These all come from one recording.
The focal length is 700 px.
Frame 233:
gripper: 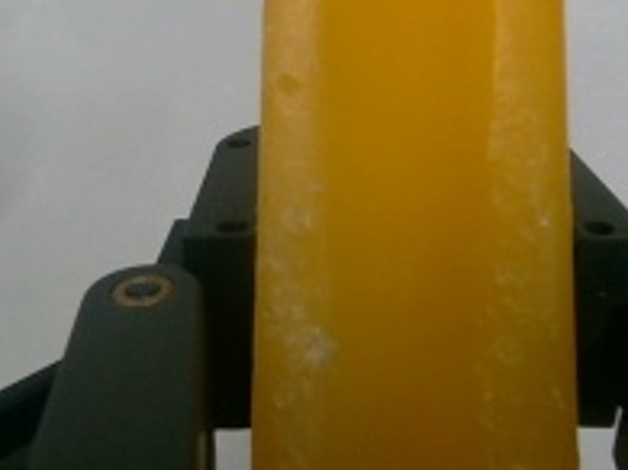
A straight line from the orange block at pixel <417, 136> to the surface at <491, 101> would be 1 centimetre long.
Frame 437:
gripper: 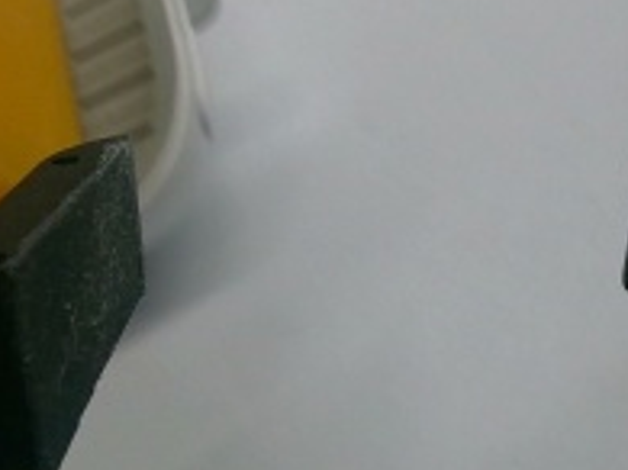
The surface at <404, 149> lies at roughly 24 centimetres from the camera.
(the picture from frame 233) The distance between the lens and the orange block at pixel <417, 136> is 7 centimetres.
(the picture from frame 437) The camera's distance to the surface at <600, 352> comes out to 22 centimetres.
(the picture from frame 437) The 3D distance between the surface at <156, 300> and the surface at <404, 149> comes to 10 centimetres.
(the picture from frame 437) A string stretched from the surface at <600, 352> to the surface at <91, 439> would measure 15 centimetres.
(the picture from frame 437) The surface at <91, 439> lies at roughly 19 centimetres from the camera.
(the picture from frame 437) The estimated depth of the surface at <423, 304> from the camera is 22 centimetres.
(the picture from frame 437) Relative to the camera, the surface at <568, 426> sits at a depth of 21 centimetres.
